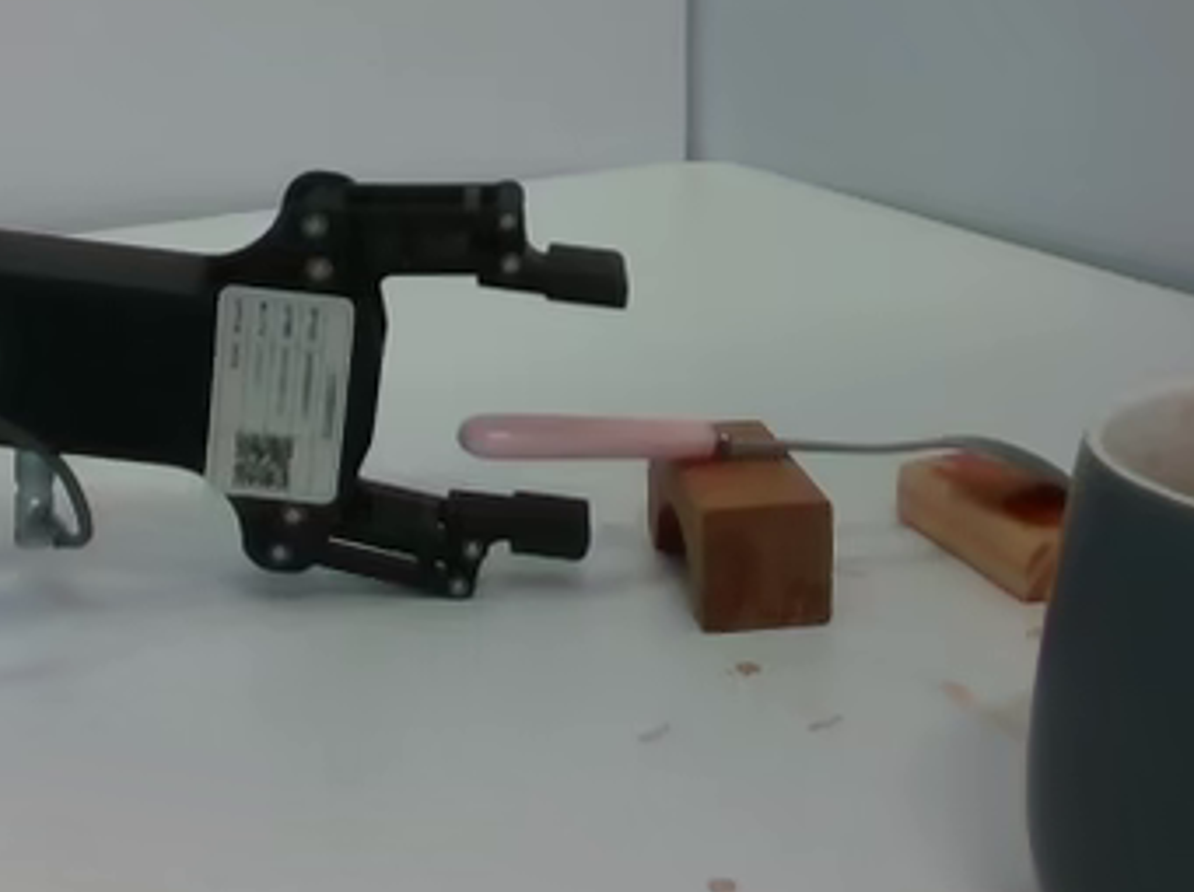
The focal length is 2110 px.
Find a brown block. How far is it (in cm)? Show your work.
Position in the image: (751, 522)
Edge pixels: (740, 459), (740, 631)
Apparent size = 631 - 459 = 172 px
True size ~ 4.0 cm
Distance = focal length * true size / apparent size = 2110 * 4.0 / 172 = 49.1 cm
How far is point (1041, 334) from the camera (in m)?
0.698
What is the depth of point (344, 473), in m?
0.468
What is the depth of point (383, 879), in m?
0.369
